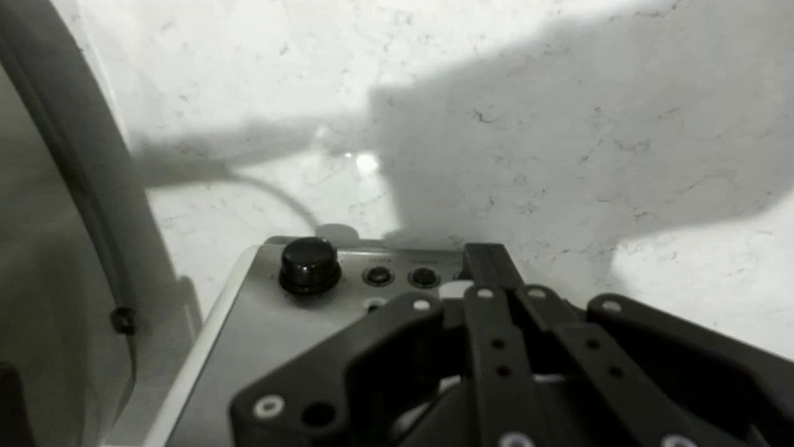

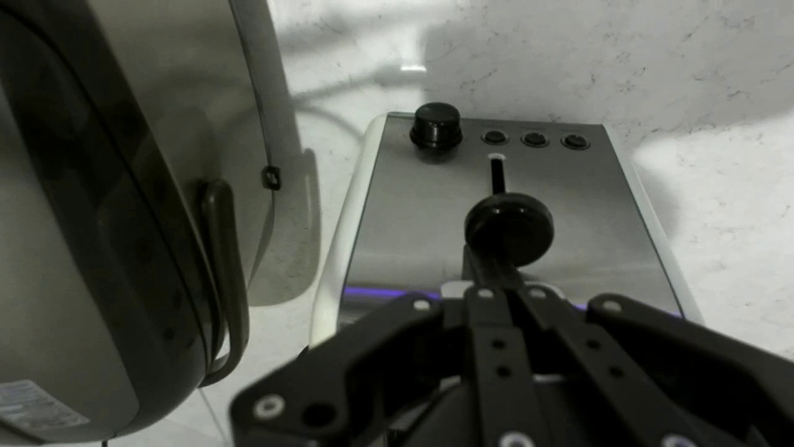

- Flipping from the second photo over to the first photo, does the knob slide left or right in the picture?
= left
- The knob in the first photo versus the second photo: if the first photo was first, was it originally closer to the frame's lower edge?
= yes
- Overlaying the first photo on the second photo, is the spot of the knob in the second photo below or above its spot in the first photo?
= above
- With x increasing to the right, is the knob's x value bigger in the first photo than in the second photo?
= no
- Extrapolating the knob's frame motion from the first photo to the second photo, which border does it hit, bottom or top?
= top
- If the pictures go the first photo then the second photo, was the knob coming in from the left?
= yes
